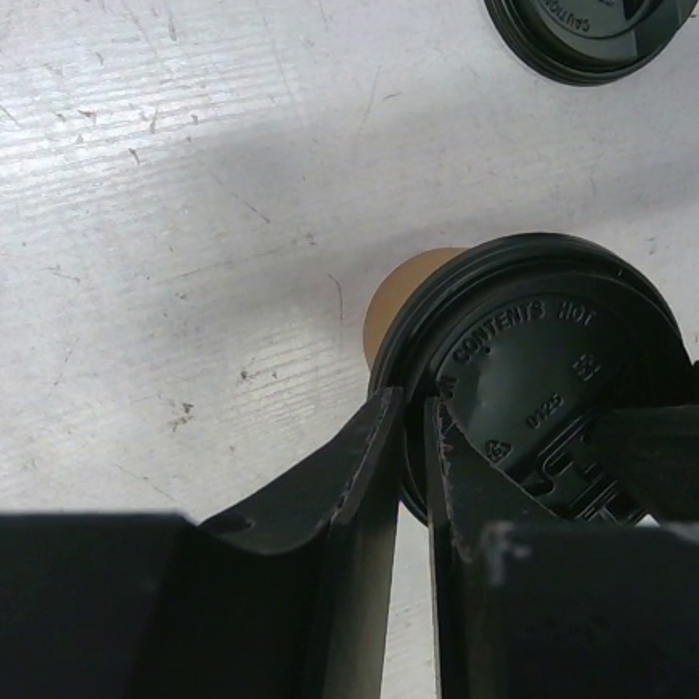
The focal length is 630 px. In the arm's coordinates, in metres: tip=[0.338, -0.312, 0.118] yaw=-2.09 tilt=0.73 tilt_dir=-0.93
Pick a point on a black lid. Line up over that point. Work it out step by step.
Black lid: pixel (592, 8)
Where the gripper would land: (408, 401)
Error right in the picture ≈ 0.091 m
Error up in the picture ≈ 0.114 m
Picture right, in the arm's axes = (cos(yaw), sin(yaw)) = (cos(-2.09), sin(-2.09)) = (-0.496, -0.868)
Picture up, in the arm's axes = (-sin(yaw), cos(yaw)) = (0.868, -0.496)
Move = error right × picture right + error up × picture up = 0.091 × (-0.496, -0.868) + 0.114 × (0.868, -0.496) = (0.054, -0.136) m
New position = tip + move = (0.338, -0.312) + (0.054, -0.136) = (0.392, -0.448) m
Distance to move = √(0.054² + (-0.136)²) = 0.146 m
Lined up already (within 0.02 m)? 0.146 ≥ 0.02, so no
